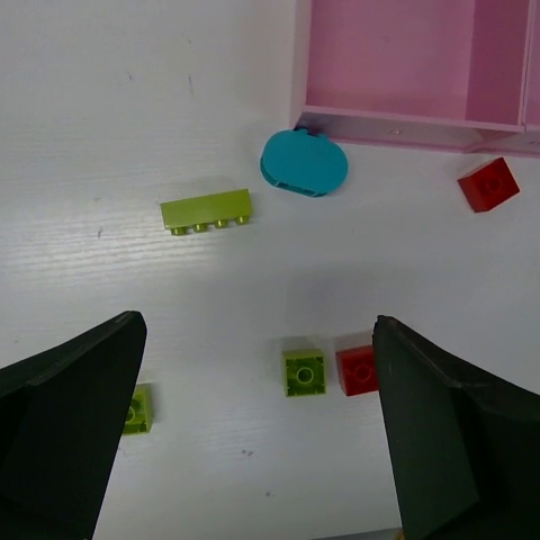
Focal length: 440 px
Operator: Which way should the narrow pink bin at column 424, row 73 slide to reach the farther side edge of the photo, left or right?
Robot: left
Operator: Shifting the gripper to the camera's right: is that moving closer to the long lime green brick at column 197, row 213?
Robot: no
